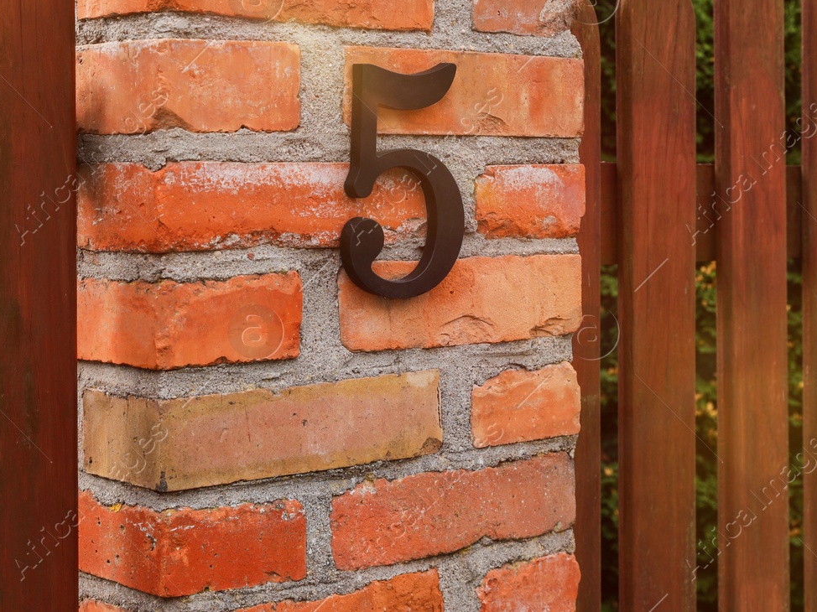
Input: Can you tell whether the metal house number is broader than 30 millimetres? True or false?
Output: true
Input: What's the biggest dimension of the metal house number? Tell me briefly.
Output: Looks like 155 millimetres.
Input: So how far away from us is the metal house number in this picture? Tell me briefly.
Output: Looks like 1127 millimetres.
Input: how long is the weathered brick seen at (260, 431)
Tell me briefly.
Output: Around 240 millimetres long.
